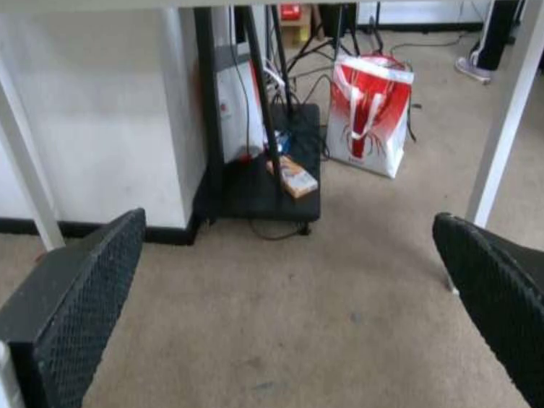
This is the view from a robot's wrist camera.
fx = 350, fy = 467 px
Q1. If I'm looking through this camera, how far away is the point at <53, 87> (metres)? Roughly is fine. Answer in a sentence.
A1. The distance between the lens and the point at <53, 87> is 0.93 m.

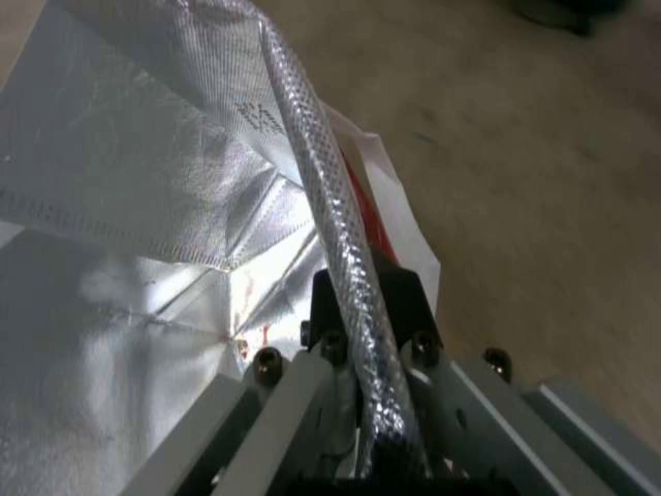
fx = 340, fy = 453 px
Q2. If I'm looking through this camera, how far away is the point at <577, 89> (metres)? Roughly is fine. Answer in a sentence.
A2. The distance between the lens and the point at <577, 89> is 0.63 m.

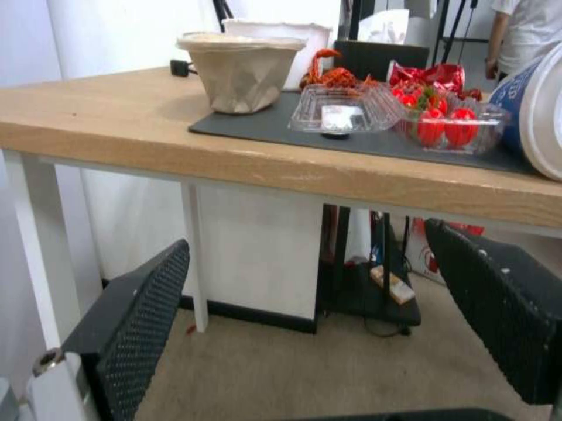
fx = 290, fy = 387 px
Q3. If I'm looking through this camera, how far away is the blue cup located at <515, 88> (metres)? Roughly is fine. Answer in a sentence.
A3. The distance between the lens and the blue cup located at <515, 88> is 0.27 m.

